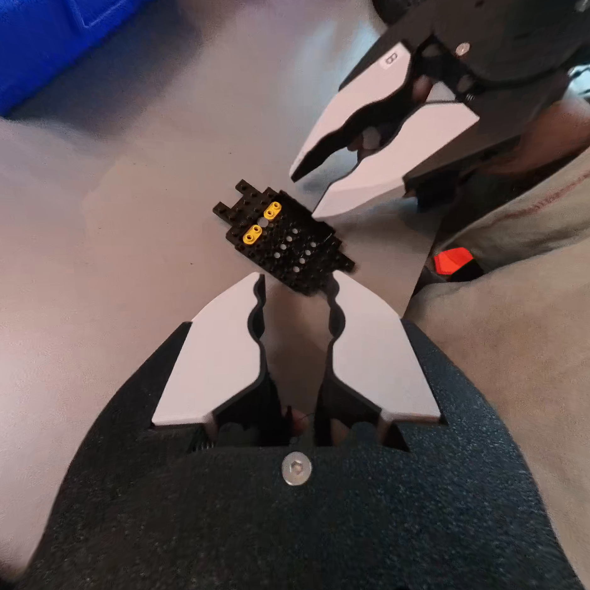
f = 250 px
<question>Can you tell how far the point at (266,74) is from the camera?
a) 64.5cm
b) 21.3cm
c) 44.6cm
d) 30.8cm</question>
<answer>b</answer>
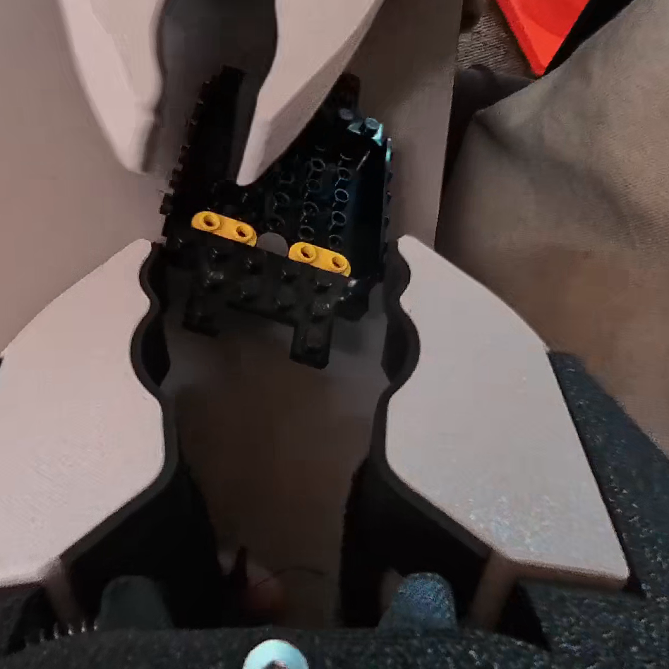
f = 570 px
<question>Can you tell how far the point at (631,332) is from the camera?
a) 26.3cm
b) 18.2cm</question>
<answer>b</answer>
